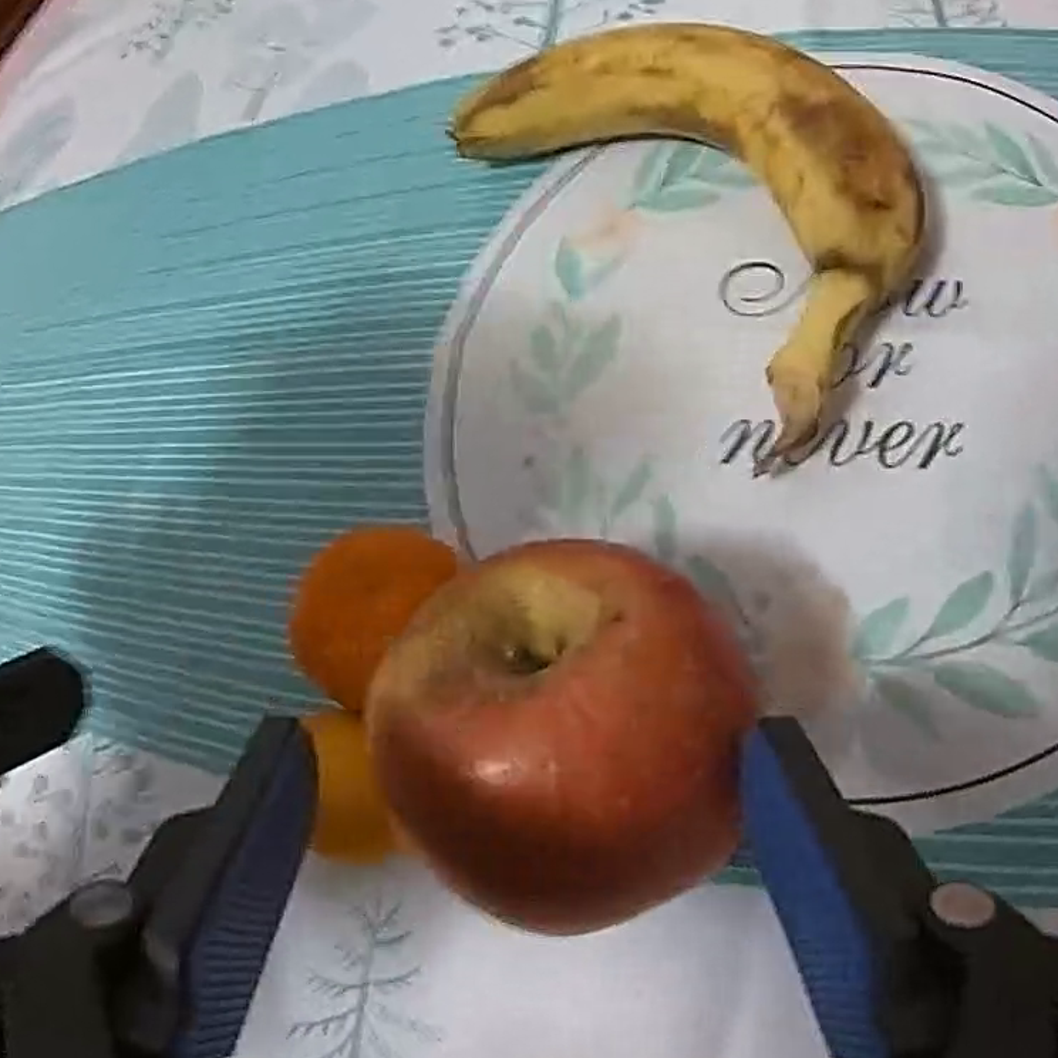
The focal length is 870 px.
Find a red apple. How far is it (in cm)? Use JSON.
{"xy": [560, 717], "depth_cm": 11.8}
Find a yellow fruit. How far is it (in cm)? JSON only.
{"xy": [354, 826], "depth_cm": 15.8}
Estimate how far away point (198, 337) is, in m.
0.268
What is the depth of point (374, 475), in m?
0.219
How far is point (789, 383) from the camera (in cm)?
16.9
